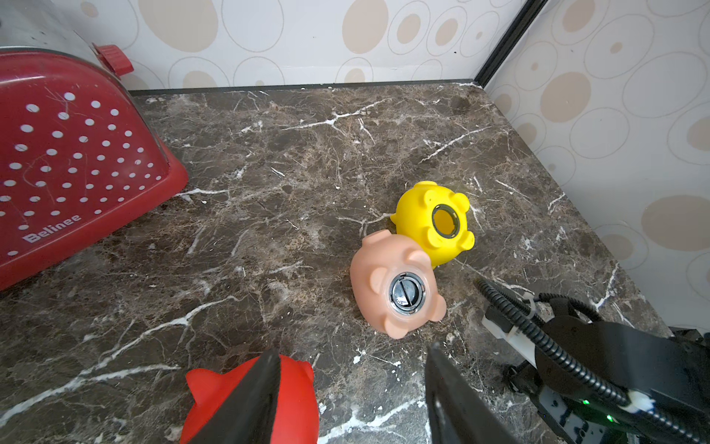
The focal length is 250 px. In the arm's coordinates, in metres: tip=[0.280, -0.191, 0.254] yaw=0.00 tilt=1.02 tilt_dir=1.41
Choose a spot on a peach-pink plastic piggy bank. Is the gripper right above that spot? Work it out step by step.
Peach-pink plastic piggy bank: pixel (398, 298)
Going straight down, the gripper lands at: (308, 373)
Offset right in the image ≈ 0.092 m
Offset up in the image ≈ 0.068 m
Image right, in the arm's axes = (cos(yaw), sin(yaw)) = (cos(0.00), sin(0.00)) = (1.000, 0.000)
Image up, in the arm's axes = (-sin(yaw), cos(yaw)) = (0.000, 1.000)
Move = offset right × image right + offset up × image up = 0.092 × (1.000, 0.000) + 0.068 × (0.000, 1.000) = (0.092, 0.068) m
Goal = tip + move = (0.280, -0.191) + (0.092, 0.068) = (0.372, -0.123) m
Distance to move = √(0.092² + 0.068²) = 0.114 m
Lined up (within 0.02 m)? 0.114 ≥ 0.02, so no
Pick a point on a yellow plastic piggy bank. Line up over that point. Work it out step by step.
Yellow plastic piggy bank: pixel (430, 216)
Going straight down, the gripper lands at: (308, 373)
Offset right in the image ≈ 0.146 m
Offset up in the image ≈ 0.170 m
Image right, in the arm's axes = (cos(yaw), sin(yaw)) = (cos(0.00), sin(0.00)) = (1.000, 0.000)
Image up, in the arm's axes = (-sin(yaw), cos(yaw)) = (0.000, 1.000)
Move = offset right × image right + offset up × image up = 0.146 × (1.000, 0.000) + 0.170 × (0.000, 1.000) = (0.146, 0.170) m
Goal = tip + move = (0.280, -0.191) + (0.146, 0.170) = (0.426, -0.021) m
Distance to move = √(0.146² + 0.170²) = 0.224 m
Lined up before moving (within 0.02 m)? 0.224 ≥ 0.02, so no
